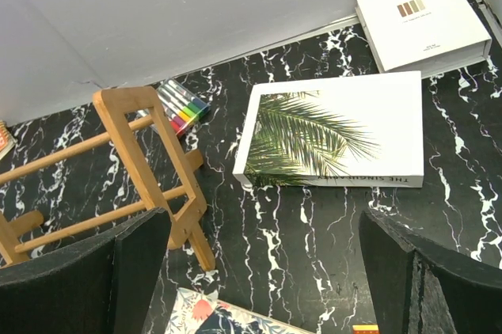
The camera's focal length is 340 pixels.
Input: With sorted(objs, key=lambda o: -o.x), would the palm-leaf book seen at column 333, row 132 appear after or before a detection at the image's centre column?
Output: before
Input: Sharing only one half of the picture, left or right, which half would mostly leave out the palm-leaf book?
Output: left
